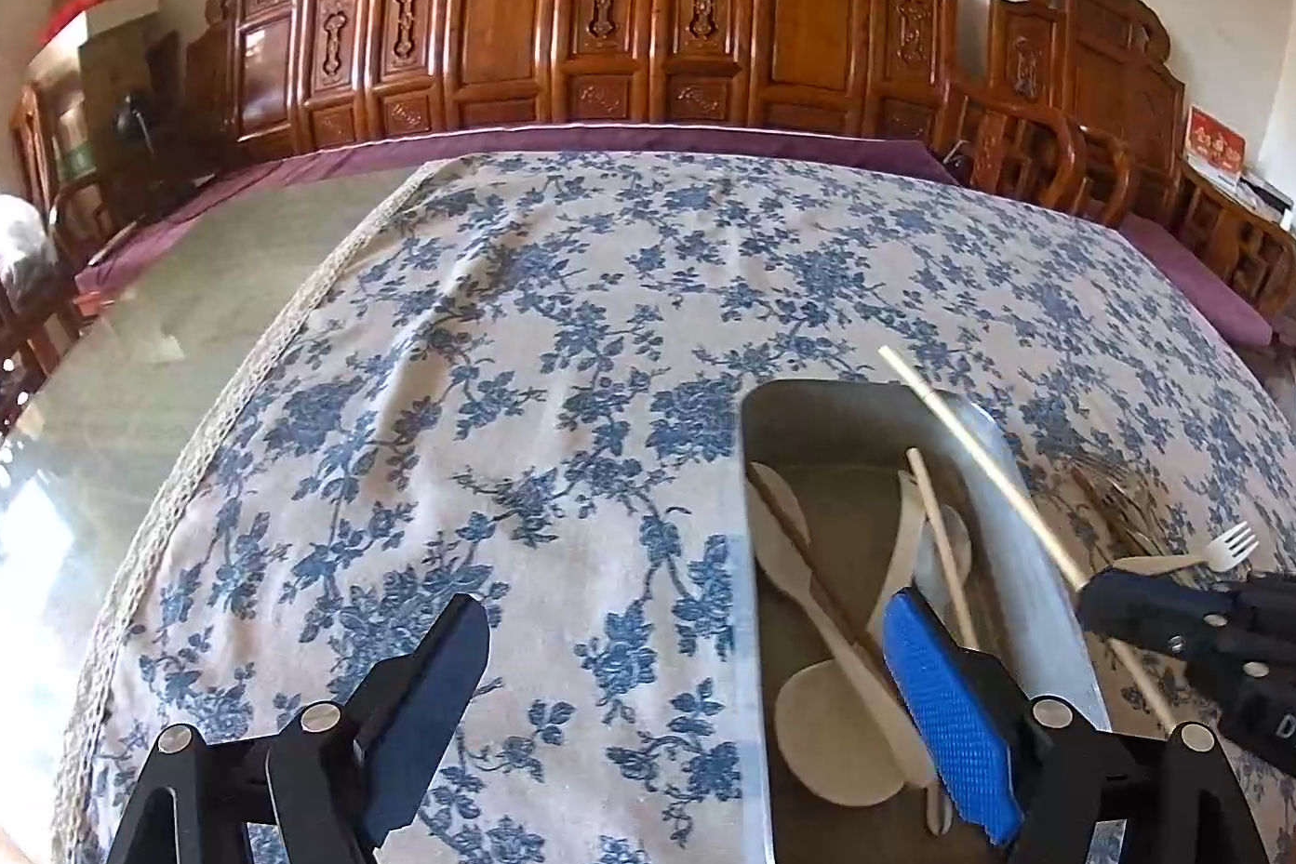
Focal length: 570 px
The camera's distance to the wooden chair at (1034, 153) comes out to 77.6 centimetres.
